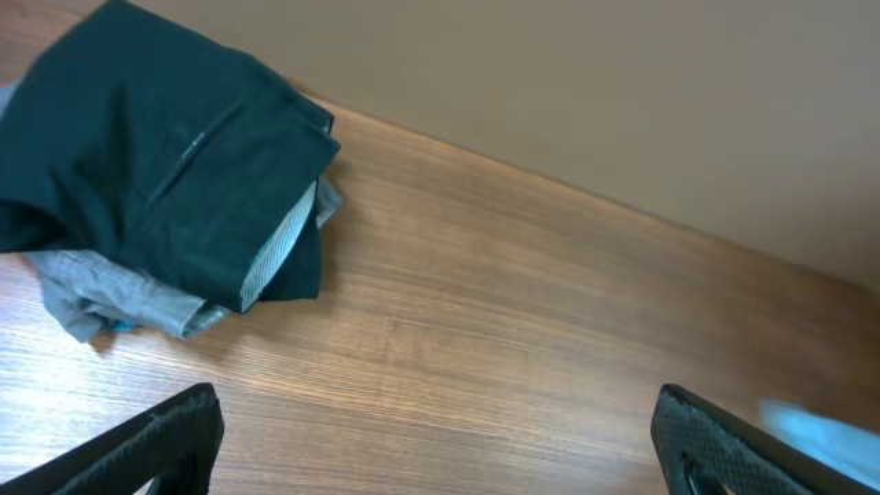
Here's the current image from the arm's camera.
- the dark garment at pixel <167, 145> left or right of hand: left
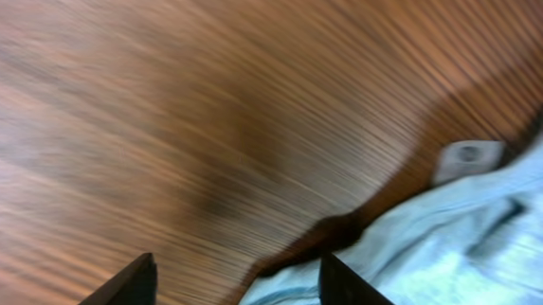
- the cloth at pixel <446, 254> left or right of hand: right
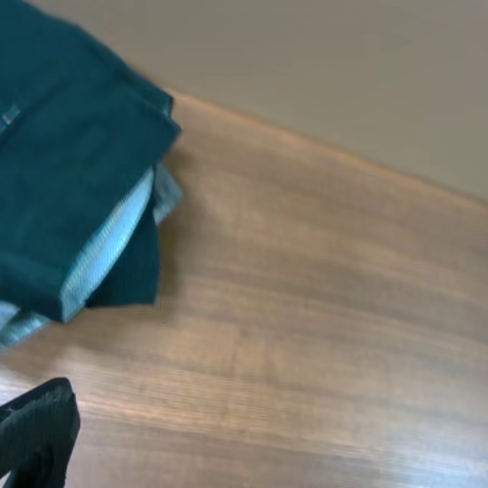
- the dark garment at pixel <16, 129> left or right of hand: left
